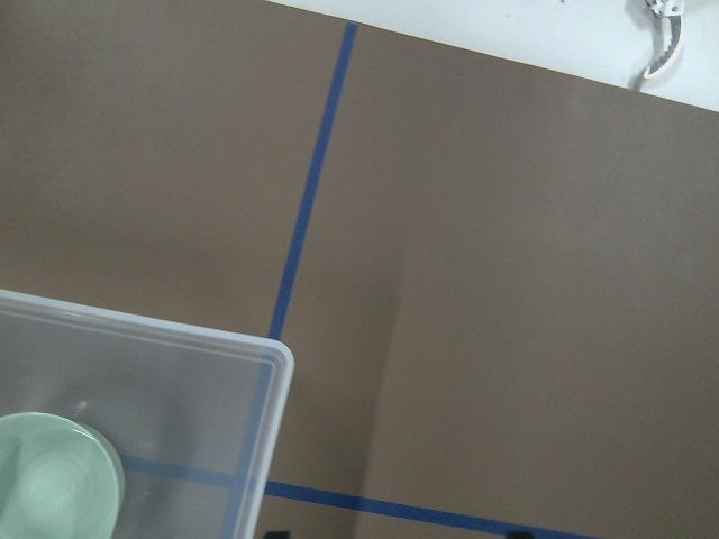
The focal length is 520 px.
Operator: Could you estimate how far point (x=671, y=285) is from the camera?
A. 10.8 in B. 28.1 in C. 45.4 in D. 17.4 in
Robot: D.
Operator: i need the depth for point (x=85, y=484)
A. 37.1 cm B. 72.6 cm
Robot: A.
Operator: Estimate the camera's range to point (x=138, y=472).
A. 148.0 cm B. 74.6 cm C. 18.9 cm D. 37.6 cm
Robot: D.
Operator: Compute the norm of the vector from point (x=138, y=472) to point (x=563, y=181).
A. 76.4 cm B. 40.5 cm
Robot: B.
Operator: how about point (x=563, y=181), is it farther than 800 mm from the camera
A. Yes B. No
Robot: B.
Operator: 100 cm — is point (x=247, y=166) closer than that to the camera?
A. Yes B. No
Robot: A.
